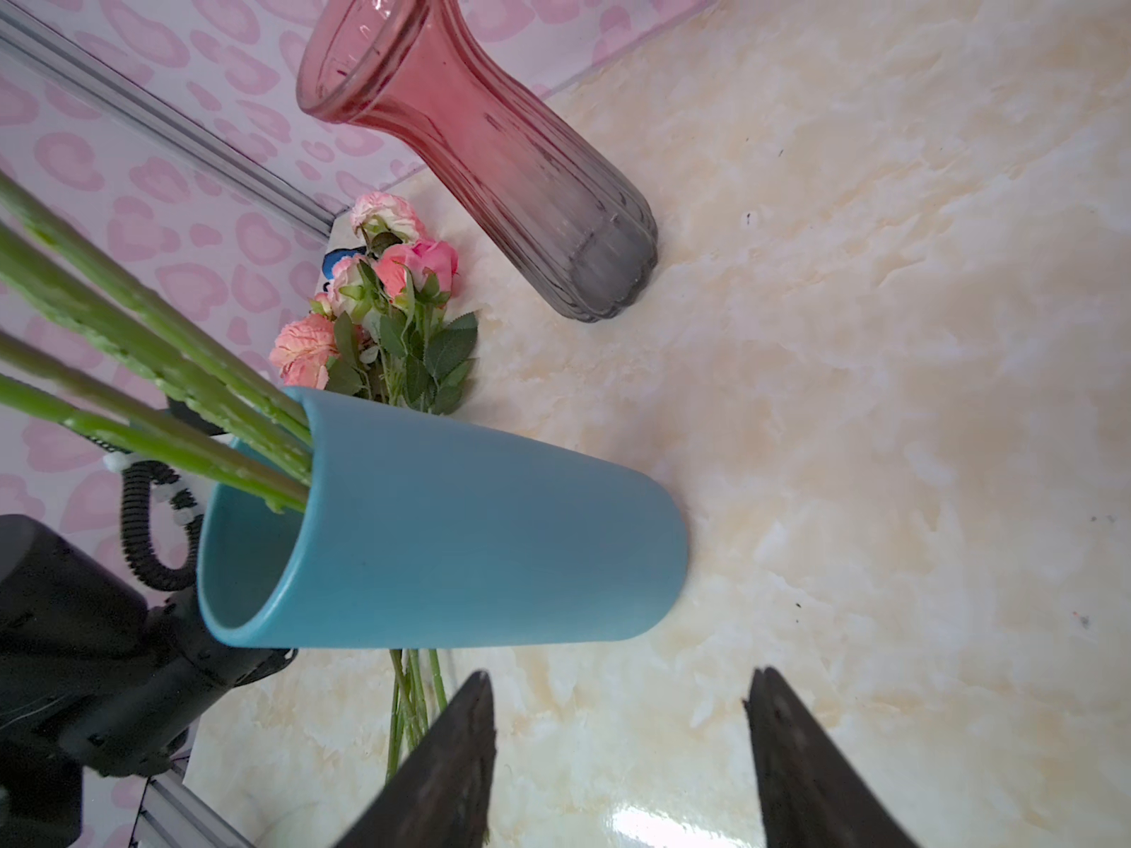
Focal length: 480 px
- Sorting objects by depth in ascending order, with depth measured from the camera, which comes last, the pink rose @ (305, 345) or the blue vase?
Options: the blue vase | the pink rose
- the pink rose
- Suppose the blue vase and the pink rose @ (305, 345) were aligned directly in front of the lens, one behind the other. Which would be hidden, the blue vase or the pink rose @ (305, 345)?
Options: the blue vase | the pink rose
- the pink rose
